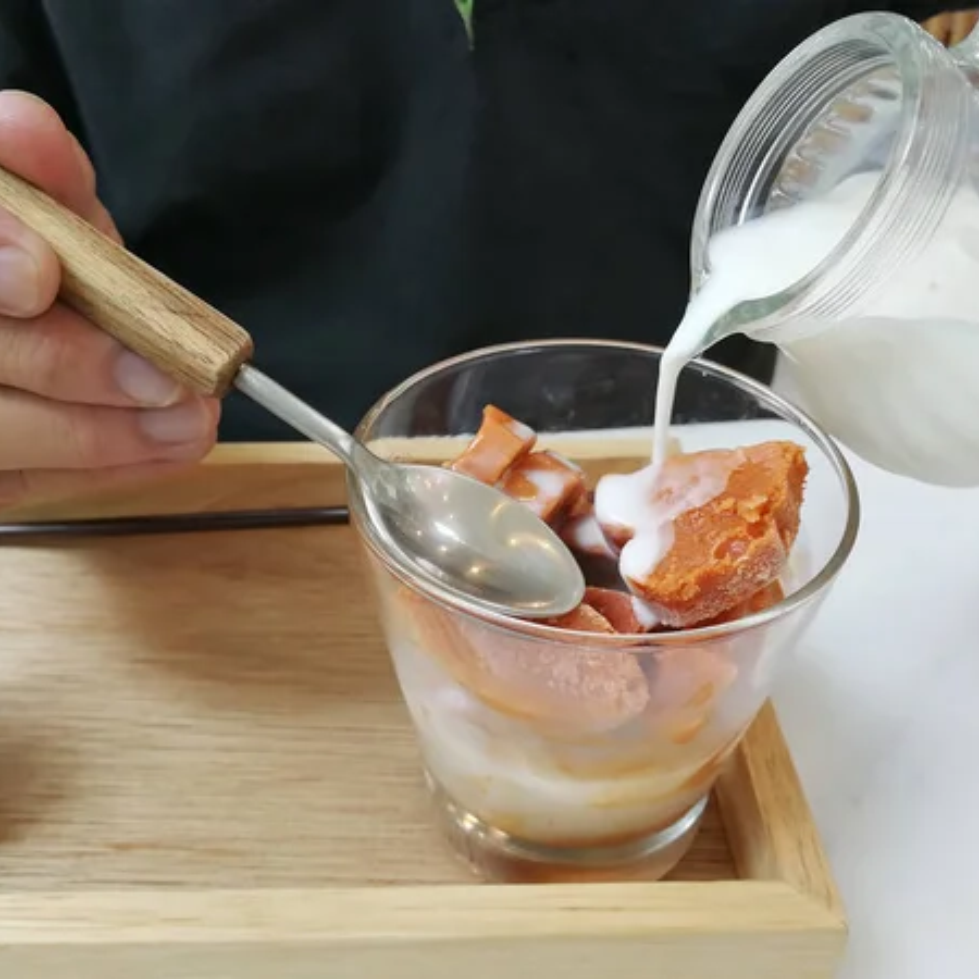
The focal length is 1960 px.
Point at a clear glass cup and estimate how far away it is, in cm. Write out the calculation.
Location: (588, 697)
Opposite edges: (553, 880), (631, 344)
Size in pixels = √((631 - 553)² + (880 - 344)²) = 542 px
Physical size ≈ 9.0 cm
Distance from the camera = focal length × physical size / size in pixels = 1960 × 9.0 / 542 = 32.5 cm
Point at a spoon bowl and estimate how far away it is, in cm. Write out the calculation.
Location: (471, 538)
Opposite edges: (357, 473), (579, 601)
Size in pixels = √((579 - 357)² + (601 - 473)²) = 256 px
Physical size ≈ 4.4 cm
Distance from the camera = focal length × physical size / size in pixels = 1960 × 4.4 / 256 = 33.7 cm
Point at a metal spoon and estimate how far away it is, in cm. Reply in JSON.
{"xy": [216, 364], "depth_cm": 33.2}
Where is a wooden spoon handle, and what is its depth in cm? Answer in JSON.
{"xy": [81, 255], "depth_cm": 34.2}
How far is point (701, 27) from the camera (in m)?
0.474
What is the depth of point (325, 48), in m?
0.465
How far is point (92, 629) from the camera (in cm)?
39.1
